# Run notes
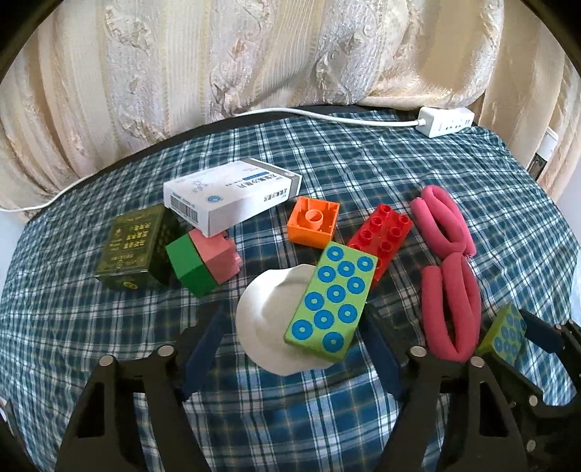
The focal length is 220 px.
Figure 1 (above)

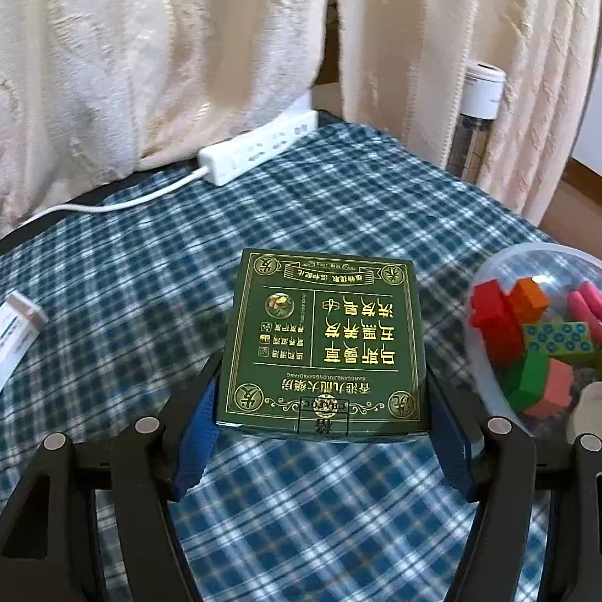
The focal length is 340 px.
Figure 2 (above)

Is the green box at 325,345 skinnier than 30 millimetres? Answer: no
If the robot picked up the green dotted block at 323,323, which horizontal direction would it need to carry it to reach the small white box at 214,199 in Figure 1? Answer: left
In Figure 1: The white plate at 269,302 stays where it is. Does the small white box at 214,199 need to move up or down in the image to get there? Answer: down
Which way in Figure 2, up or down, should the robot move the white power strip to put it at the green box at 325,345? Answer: down
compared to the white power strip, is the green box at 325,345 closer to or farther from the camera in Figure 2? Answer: closer
